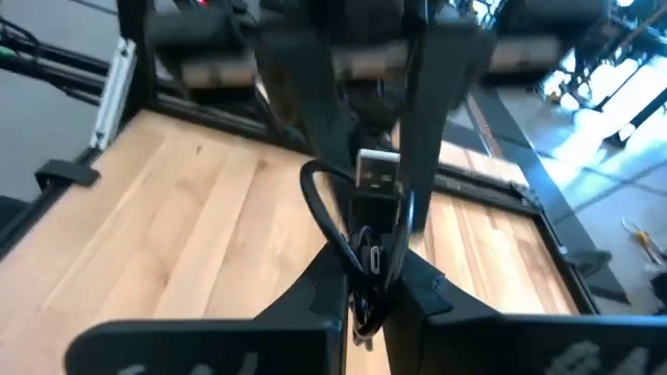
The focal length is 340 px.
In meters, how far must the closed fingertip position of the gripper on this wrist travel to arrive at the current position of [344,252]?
0.024

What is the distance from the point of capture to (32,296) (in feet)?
1.010

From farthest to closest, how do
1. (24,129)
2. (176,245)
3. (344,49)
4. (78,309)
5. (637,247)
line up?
(637,247), (24,129), (176,245), (78,309), (344,49)

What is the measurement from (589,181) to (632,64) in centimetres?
203.6

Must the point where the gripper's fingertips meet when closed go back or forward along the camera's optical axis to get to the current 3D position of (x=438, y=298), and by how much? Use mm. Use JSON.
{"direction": "back", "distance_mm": 44}

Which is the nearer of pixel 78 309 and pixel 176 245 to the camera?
pixel 78 309

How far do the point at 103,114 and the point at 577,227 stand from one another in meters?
2.862

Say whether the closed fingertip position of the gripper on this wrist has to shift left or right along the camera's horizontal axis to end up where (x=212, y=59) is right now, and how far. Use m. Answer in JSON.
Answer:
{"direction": "left", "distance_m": 0.064}

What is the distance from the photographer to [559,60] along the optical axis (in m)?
0.157

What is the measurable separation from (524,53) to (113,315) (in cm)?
38.4

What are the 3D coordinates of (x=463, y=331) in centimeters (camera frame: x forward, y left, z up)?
(4.9, -1.9, -2.1)

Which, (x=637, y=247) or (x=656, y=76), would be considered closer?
(x=637, y=247)

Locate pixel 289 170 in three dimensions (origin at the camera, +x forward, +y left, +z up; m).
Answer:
(0.539, 0.067, 0.031)

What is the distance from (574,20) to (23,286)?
0.454 metres

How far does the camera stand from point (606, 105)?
4.083 meters

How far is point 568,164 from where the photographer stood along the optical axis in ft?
10.178

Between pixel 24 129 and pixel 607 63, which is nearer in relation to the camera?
pixel 24 129

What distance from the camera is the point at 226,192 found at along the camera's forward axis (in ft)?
1.531

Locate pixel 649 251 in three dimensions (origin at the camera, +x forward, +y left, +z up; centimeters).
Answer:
(244.8, -233.3, -45.3)

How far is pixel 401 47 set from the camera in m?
0.149

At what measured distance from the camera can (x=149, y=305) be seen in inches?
13.11

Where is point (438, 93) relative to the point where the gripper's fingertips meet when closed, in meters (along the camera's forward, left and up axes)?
(0.020, -0.030, 0.055)

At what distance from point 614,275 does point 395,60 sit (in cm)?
270.6

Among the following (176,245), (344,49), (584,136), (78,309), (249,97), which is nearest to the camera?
(344,49)

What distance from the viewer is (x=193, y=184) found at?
45.9 cm

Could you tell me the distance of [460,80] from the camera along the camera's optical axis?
0.128 metres

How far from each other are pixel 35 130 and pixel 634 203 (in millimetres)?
3953
